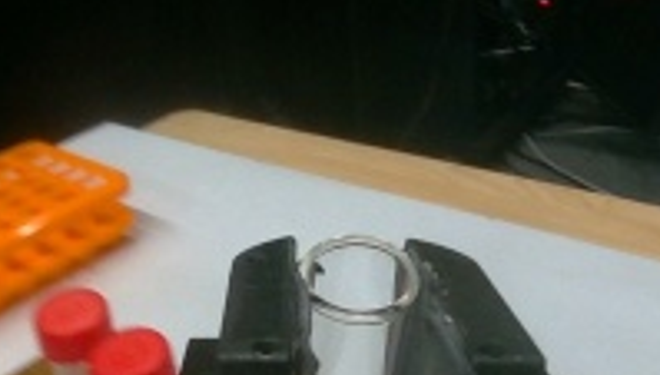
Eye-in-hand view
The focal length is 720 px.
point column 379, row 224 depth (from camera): 48cm
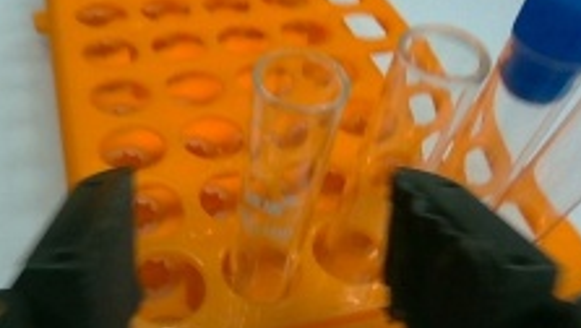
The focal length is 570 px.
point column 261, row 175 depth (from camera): 10cm
